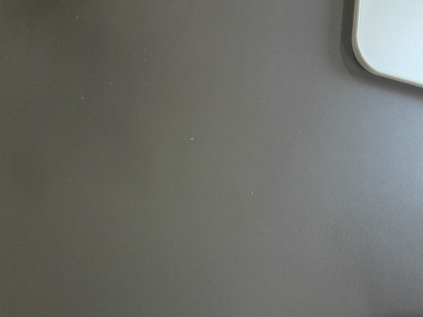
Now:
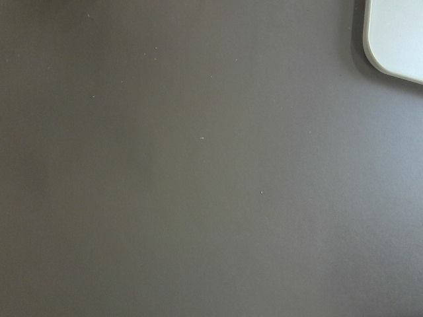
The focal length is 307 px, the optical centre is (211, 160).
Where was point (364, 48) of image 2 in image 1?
[353, 49]
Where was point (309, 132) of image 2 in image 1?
[299, 132]
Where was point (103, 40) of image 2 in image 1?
[92, 42]
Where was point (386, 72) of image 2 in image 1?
[375, 72]
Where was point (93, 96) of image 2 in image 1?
[82, 98]
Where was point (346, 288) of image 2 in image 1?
[337, 287]
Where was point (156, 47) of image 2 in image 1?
[145, 49]
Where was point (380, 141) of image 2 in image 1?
[370, 141]
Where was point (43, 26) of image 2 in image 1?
[32, 28]
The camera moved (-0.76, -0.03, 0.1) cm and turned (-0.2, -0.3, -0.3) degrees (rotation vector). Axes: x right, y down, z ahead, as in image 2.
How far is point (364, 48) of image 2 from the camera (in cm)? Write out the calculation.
In image 1: (353, 49)
Lens distortion: small
Without the rotation = (353, 49) rotated by (0.2, 0.3, 0.3) degrees = (356, 48)
Disparity in x = 356 - 364 = -8 px, too small to triangulate
Depth by eye ≈ 30.6 cm
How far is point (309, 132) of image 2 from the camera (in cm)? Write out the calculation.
In image 1: (299, 132)
Lens distortion: small
Without the rotation = (299, 132) rotated by (0.2, 0.3, 0.3) degrees = (301, 131)
Disparity in x = 301 - 309 = -8 px, too small to triangulate
Depth by eye ≈ 29.4 cm
